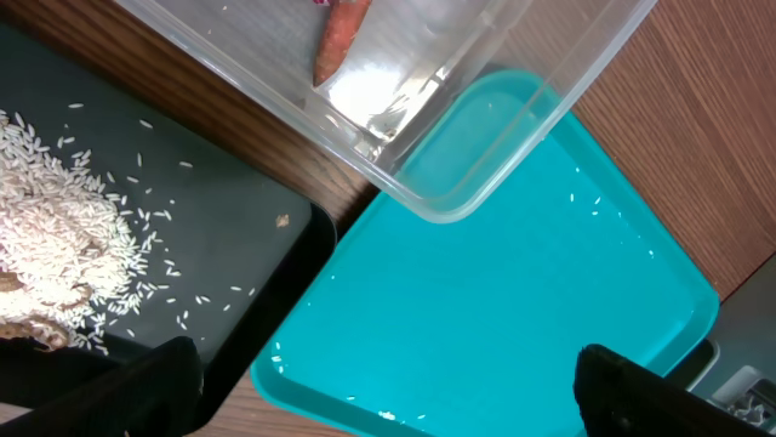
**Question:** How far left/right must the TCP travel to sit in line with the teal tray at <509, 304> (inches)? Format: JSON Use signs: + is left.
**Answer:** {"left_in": -4.2}

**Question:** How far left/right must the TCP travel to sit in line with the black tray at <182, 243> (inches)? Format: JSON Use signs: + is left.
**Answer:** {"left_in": 5.1}

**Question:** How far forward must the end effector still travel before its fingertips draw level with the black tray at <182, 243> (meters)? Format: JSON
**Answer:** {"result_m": 0.142}

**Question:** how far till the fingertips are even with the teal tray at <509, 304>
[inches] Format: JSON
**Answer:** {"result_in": 8.2}

